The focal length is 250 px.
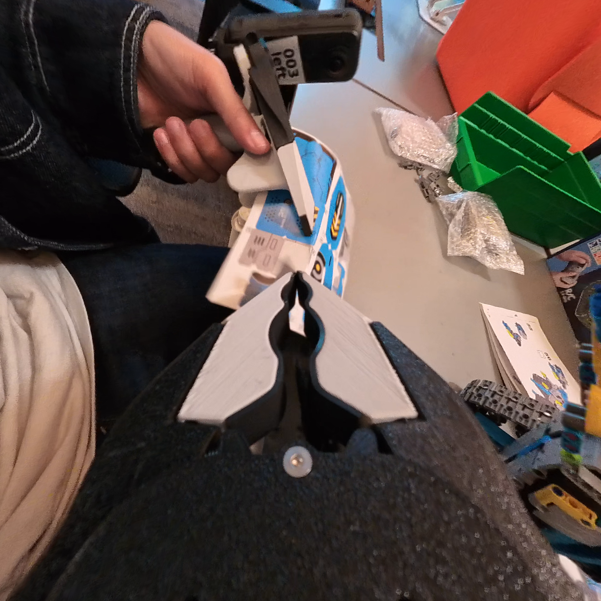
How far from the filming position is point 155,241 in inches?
15.67

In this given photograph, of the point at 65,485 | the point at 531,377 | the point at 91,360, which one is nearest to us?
the point at 65,485

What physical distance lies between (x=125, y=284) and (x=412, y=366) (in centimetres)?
30.3

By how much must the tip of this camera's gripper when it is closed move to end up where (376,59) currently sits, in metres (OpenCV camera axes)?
(0.179, -0.549, 0.438)

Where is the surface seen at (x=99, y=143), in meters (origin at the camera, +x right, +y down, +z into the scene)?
(-0.181, -0.141, 0.227)

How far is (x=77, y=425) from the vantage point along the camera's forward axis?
0.19m

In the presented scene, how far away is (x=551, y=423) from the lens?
19.0 cm

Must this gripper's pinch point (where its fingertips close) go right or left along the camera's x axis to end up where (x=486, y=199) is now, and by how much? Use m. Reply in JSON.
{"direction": "right", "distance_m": 0.313}

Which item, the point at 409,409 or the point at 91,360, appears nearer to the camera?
the point at 409,409

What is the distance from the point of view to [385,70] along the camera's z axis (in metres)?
0.58

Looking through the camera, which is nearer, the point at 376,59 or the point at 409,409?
the point at 409,409

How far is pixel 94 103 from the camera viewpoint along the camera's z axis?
20.1cm

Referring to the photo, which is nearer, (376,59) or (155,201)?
(376,59)

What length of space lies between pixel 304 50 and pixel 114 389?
1.136 feet

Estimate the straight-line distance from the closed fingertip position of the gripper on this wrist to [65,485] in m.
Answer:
0.22

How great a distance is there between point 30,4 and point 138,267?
0.20 m

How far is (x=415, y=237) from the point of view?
1.269 ft

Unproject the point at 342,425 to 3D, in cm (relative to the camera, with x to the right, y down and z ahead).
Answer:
(1.2, 3.4, 6.9)

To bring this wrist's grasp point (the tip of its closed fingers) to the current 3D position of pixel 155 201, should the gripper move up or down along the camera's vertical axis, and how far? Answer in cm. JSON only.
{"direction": "up", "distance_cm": 37.4}

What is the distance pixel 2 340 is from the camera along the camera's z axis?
18.8 cm

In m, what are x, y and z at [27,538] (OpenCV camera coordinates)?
(-0.169, 0.147, 0.156)

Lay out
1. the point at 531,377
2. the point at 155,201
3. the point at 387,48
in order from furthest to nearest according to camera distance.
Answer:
1. the point at 155,201
2. the point at 387,48
3. the point at 531,377

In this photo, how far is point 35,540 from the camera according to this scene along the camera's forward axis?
158 mm

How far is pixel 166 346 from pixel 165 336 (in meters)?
0.01

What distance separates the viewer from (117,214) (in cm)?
28.1

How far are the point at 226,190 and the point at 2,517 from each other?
117.9 centimetres

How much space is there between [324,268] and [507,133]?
1.963 ft
